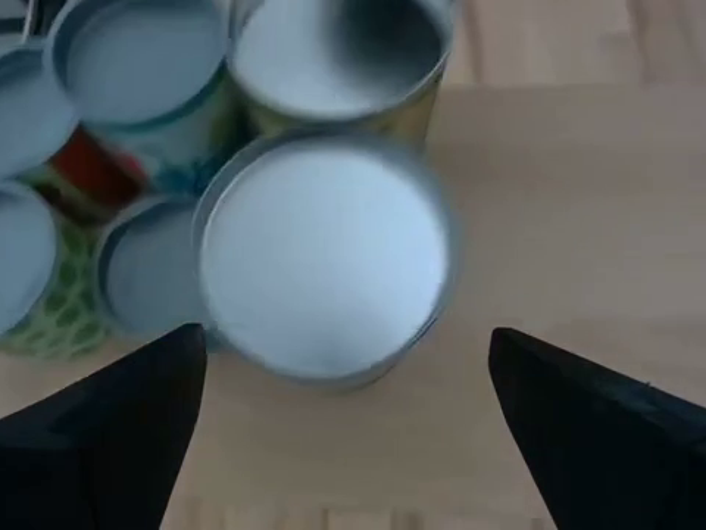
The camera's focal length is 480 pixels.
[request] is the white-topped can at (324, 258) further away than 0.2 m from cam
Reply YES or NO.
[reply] NO
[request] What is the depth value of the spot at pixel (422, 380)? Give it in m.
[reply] Approximately 0.204 m
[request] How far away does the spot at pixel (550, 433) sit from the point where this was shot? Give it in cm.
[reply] Approximately 8.9 cm
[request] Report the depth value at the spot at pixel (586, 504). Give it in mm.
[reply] Approximately 80 mm
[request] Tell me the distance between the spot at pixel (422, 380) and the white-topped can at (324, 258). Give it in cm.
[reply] Approximately 10.7 cm
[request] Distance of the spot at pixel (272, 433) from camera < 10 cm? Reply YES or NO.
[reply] NO
